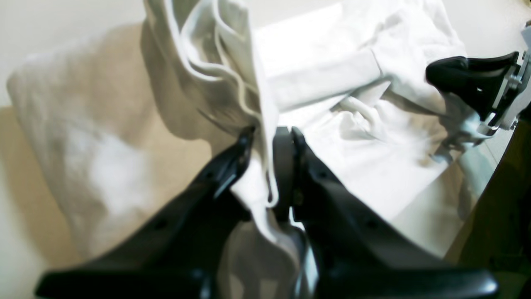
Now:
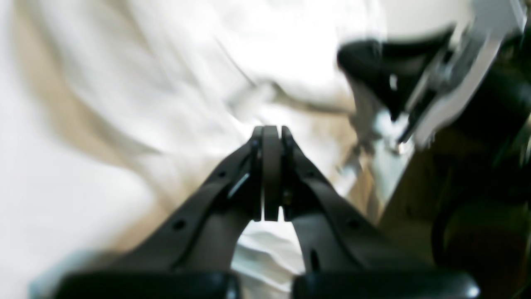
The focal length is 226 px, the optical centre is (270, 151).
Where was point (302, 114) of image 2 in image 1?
[401, 109]
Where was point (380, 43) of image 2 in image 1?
[466, 57]
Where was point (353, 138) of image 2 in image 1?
[444, 134]
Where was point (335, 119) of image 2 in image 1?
[428, 116]
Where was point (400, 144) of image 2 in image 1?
[491, 127]
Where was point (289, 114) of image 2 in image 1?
[392, 108]
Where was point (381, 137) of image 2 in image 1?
[468, 136]
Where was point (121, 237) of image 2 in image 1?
hidden
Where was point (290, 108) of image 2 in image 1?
[392, 103]
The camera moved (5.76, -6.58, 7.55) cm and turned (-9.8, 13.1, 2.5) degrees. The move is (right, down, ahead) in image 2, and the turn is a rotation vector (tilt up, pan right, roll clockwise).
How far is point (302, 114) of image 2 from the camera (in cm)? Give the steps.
In image 1: (401, 109)
Lens distortion: small
Without the rotation = (401, 109) rotated by (9.8, -13.1, -2.5) degrees = (341, 69)
Disparity in y = 69 - 114 = -45 px
Pixels from centre = 69 - 151 = -82 px
Depth = (focal length * move down - pixels from centre * move ahead) / disparity = (226 * (-6.58) - (-82) * 7.55) / (-45) = (-1487.08 - (-619.1)) / (-45) = -867.98 / (-45) = 19.3 cm
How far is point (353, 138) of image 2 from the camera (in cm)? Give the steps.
In image 1: (444, 134)
Lens distortion: small
Without the rotation = (444, 134) rotated by (9.8, -13.1, -2.5) degrees = (375, 93)
Disparity in y = 93 - 138 = -45 px
Pixels from centre = 93 - 151 = -58 px
Depth = (focal length * move down - pixels from centre * move ahead) / disparity = (226 * (-6.58) - (-58) * 7.55) / (-45) = (-1487.08 - (-437.9)) / (-45) = -1049.18 / (-45) = 23.3 cm
